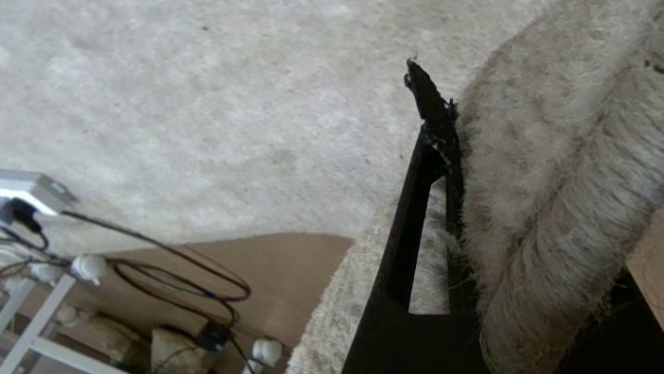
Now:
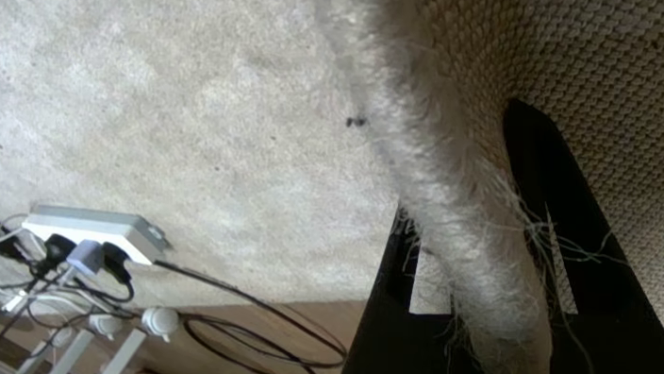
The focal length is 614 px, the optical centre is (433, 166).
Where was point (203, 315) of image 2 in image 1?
[126, 260]
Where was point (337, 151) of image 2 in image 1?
[166, 114]
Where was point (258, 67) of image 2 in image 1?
[83, 48]
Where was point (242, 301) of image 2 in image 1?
[149, 245]
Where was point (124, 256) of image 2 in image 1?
[32, 209]
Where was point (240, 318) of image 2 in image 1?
[156, 261]
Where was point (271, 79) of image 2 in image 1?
[96, 58]
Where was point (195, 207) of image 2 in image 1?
[82, 163]
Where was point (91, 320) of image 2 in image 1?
[33, 269]
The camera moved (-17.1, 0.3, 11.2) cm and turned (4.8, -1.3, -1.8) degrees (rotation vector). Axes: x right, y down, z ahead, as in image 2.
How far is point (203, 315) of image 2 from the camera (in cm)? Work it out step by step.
Same point in image 1: (126, 260)
Lens distortion: small
With the camera's turn undone = (126, 260) rotated by (-4.8, 1.3, 1.8) degrees = (135, 302)
Parallax in x = 135 - 203 = -68 px
Pixels from centre = 135 - 433 = -298 px
Depth = (focal length × move right - pixels from centre × move ahead) / parallax = (614 × (-17.1) - (-298) × 11.2) / (-68) = (-10499.4 - (-3337.6)) / (-68) = -7161.8 / (-68) = 105.3 cm
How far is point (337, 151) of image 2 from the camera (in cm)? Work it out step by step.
Same point in image 1: (166, 114)
Lens distortion: small
With the camera's turn undone = (166, 114) rotated by (-4.8, 1.3, 1.8) degrees = (184, 158)
Parallax in x = 184 - 337 = -153 px
Pixels from centre = 184 - 433 = -249 px
Depth = (focal length × move right - pixels from centre × move ahead) / parallax = (614 × (-17.1) - (-249) × 11.2) / (-153) = (-10499.4 - (-2788.8)) / (-153) = -7710.6 / (-153) = 50.4 cm
